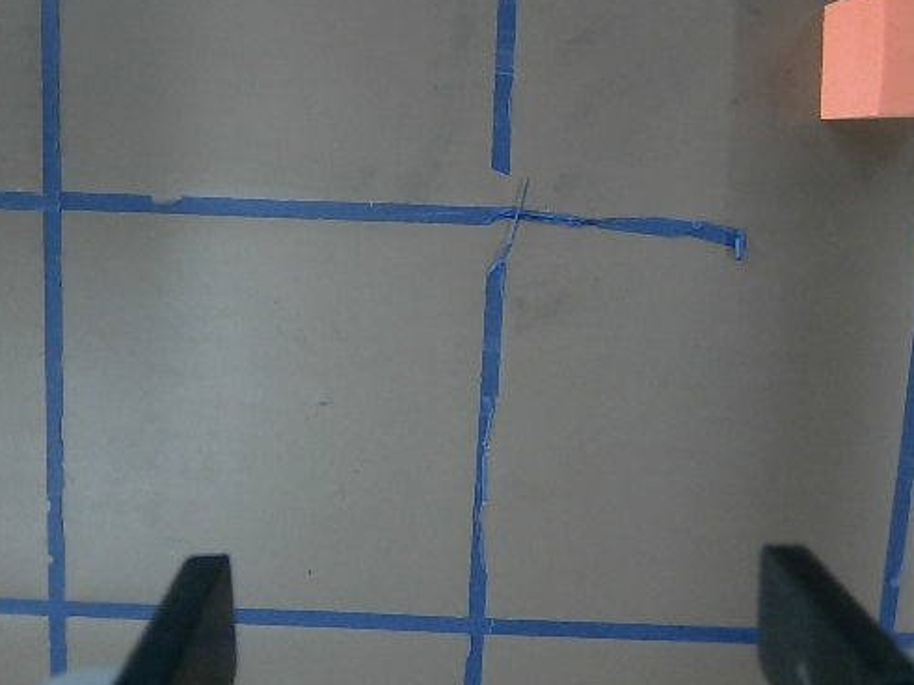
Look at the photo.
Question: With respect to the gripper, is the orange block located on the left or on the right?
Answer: From what I can see, right.

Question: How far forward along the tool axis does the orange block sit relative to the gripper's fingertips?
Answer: 10.1 inches or so.

